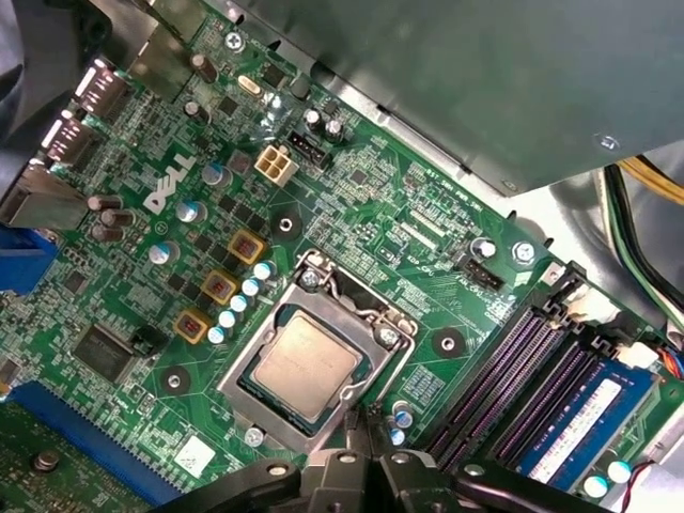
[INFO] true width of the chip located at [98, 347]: 1.5 centimeters
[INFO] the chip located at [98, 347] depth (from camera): 16.3 centimeters
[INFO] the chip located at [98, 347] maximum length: 2.2 centimeters
